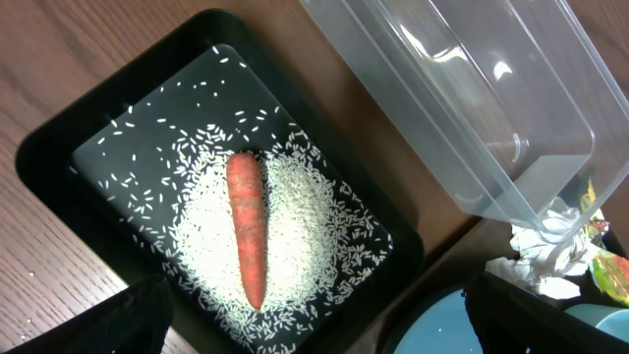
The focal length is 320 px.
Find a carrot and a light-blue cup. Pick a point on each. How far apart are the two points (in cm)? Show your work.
Carrot: at (243, 171), depth ≈ 25.3 cm
Light-blue cup: at (605, 318), depth ≈ 31.0 cm
Offset across the image ≈ 36.9 cm
Depth offset = 31.0 - 25.3 = 5.7 cm
Straight-line distance = sqrt(offset across the image^2 + depth offset^2) = sqrt(36.9^2 + 5.7^2) = 37.3 cm
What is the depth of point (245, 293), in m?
0.266
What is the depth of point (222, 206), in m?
0.272
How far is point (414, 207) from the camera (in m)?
0.317
